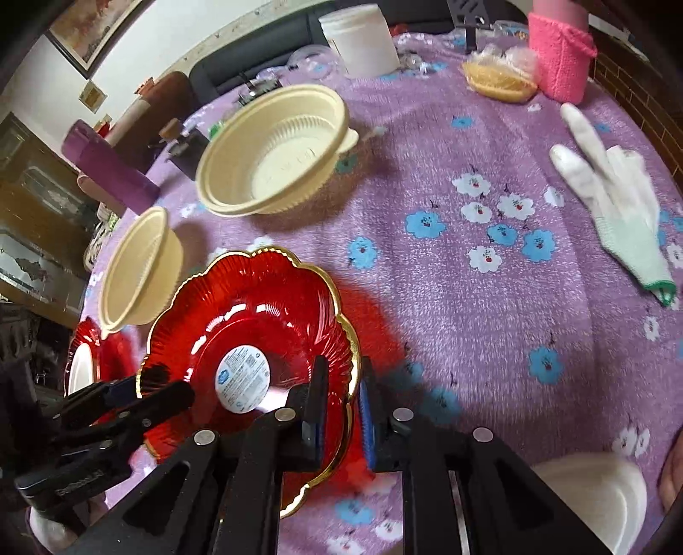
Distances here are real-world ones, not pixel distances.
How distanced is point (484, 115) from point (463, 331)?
208 mm

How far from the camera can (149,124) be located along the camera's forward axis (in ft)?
3.122

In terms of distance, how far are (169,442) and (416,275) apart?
0.189m

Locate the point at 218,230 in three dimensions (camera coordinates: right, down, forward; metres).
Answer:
(-0.117, -0.063, 0.235)

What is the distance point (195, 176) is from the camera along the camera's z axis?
0.301 m

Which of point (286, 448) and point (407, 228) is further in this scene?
point (407, 228)

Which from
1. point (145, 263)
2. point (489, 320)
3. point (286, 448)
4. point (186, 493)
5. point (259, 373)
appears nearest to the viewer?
point (186, 493)

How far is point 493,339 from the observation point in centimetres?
12.3

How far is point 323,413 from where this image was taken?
0.083m

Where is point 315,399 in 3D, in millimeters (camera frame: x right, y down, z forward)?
(-8, 37, 88)

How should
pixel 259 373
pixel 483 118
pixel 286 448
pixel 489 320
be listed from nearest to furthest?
pixel 286 448 < pixel 489 320 < pixel 259 373 < pixel 483 118

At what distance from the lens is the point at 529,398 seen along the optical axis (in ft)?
0.340

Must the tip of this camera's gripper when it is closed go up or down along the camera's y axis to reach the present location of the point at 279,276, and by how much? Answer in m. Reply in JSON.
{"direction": "up", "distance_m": 0.048}

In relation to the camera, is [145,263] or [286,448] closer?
[286,448]

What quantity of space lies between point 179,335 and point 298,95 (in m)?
0.232

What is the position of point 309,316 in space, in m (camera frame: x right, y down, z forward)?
(-0.016, 0.012, 0.145)

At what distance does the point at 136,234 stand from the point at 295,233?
22.5 cm

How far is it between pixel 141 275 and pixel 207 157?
0.176 m

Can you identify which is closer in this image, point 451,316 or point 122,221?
point 451,316

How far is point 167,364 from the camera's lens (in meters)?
0.157

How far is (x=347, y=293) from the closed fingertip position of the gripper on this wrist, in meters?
0.051

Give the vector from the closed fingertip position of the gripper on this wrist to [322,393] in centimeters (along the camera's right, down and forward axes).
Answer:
(-0.6, 0.0, -3.7)

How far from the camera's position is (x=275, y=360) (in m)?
0.149

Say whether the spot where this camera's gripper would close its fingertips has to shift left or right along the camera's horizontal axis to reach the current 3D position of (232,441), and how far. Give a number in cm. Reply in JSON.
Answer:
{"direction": "left", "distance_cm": 3.5}

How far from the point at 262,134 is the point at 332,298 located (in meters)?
0.207

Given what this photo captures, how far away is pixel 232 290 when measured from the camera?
0.168 m

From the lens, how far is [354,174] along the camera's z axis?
0.640 ft
